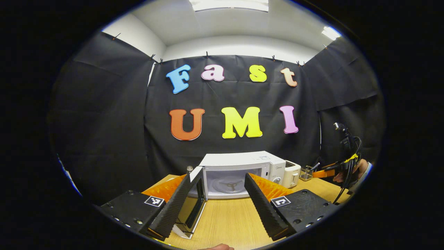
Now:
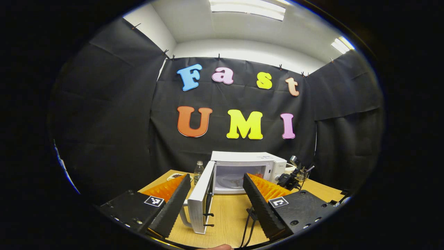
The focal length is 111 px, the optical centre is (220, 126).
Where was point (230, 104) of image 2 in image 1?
[223, 102]
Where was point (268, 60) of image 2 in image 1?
[259, 52]
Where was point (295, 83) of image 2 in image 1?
[292, 73]
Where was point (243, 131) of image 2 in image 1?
[240, 130]
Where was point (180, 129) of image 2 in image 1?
[174, 133]
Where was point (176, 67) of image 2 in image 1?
[165, 71]
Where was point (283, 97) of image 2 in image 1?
[281, 89]
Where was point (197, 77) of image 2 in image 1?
[187, 78]
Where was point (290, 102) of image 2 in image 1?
[289, 93]
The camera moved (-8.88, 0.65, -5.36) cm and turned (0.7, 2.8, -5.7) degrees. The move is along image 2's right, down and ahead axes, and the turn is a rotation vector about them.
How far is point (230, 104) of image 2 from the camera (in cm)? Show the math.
In image 1: (223, 102)
Lens distortion: small
With the camera's turn undone = (223, 102) rotated by (-0.7, -2.8, 5.7) degrees = (220, 104)
Disparity in x = 220 - 230 = -10 px
Pixels from centre = 220 - 220 = 0 px
Depth = (focal length * move right - pixels from centre * move ahead) / disparity = (111 * (-8.88) - 0 * (-5.36)) / (-10) = (-985.68 - 0) / (-10) = -985.68 / (-10) = 98.6 cm
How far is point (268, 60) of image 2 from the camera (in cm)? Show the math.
In image 1: (259, 52)
Lens distortion: too large to triangulate
Estimated depth: about 113.8 cm
